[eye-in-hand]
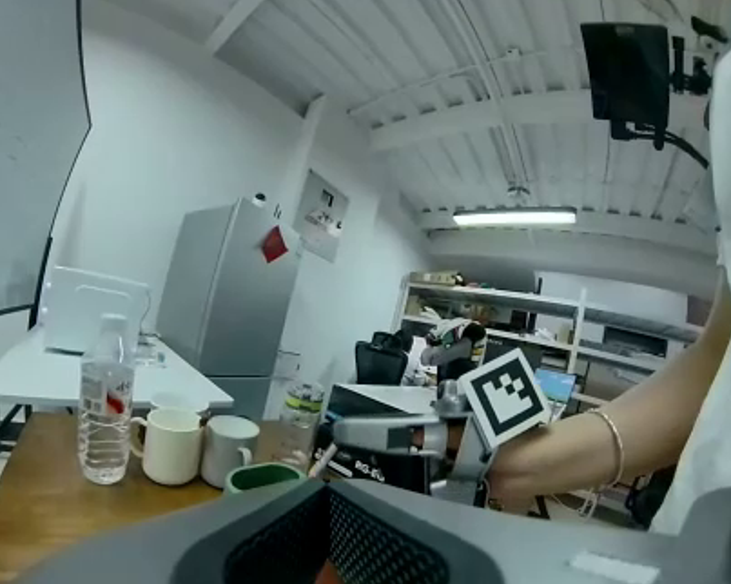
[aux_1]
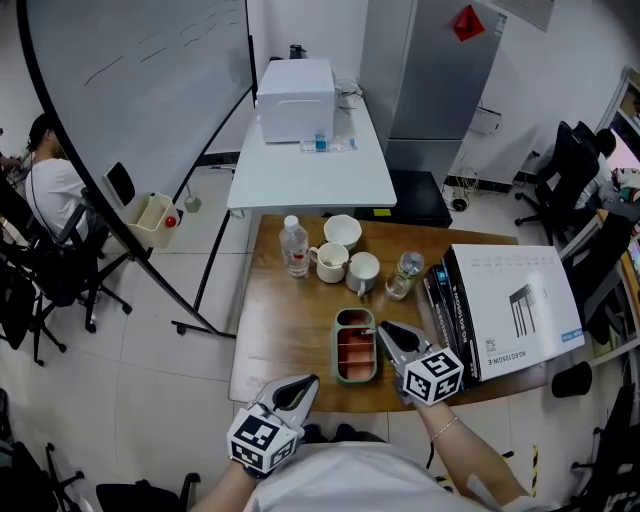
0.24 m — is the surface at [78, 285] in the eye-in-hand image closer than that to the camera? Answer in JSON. {"answer": false}
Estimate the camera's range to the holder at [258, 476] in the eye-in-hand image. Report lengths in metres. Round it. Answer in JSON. {"answer_m": 0.25}
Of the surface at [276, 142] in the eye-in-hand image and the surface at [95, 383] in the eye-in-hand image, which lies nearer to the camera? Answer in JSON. {"answer": "surface at [95, 383] in the eye-in-hand image"}
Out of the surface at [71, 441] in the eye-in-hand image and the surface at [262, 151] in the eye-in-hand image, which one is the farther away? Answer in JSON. {"answer": "surface at [262, 151] in the eye-in-hand image"}
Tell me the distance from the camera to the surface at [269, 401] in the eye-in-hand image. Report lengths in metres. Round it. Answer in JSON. {"answer_m": 1.81}
